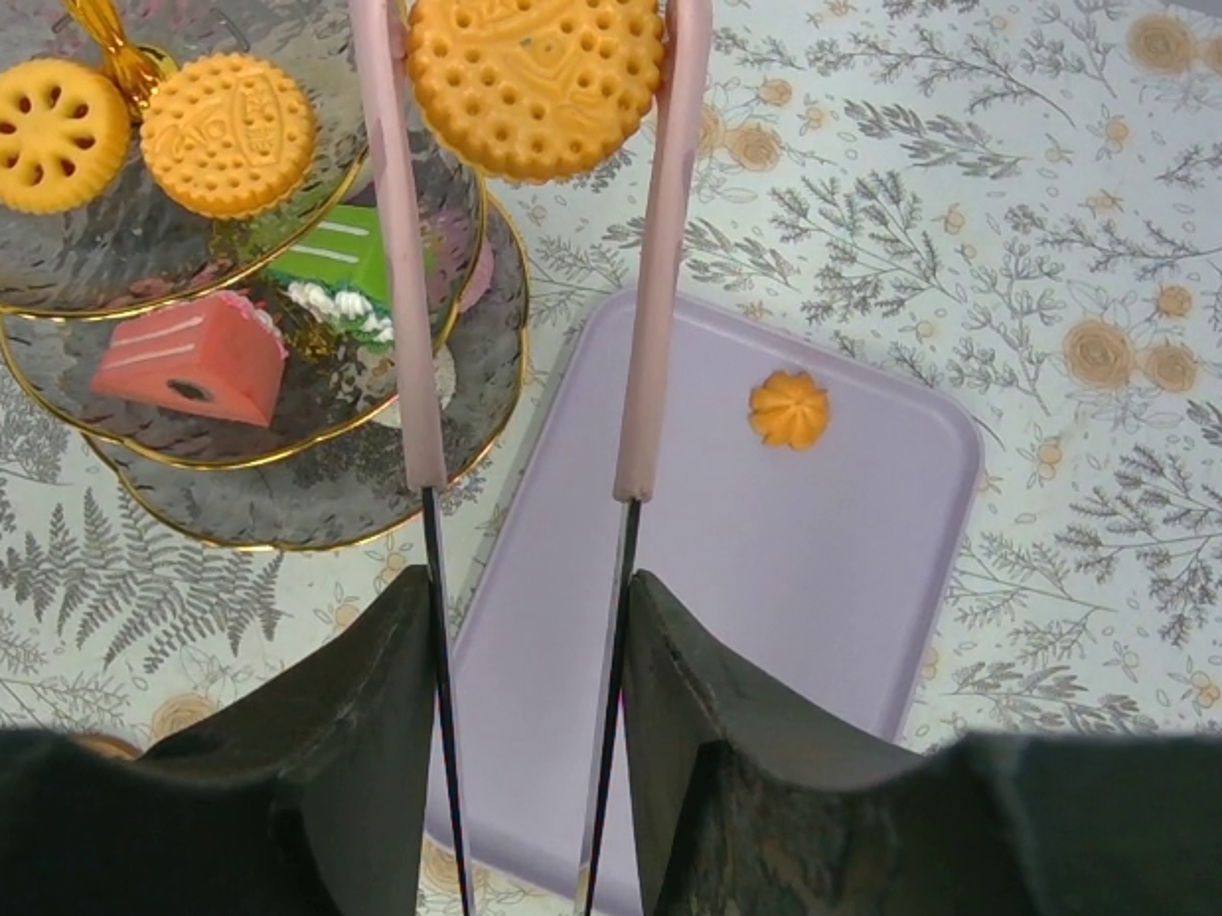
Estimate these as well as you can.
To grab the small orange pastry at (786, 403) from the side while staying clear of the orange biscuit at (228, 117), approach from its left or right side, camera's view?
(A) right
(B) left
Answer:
A
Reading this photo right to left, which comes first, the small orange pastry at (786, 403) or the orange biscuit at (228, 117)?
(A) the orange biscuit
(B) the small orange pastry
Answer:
B
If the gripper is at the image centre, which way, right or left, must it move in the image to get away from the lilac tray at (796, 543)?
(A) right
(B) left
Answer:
B
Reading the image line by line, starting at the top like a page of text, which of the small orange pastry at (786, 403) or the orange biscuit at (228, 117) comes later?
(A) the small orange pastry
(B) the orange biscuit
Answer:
A
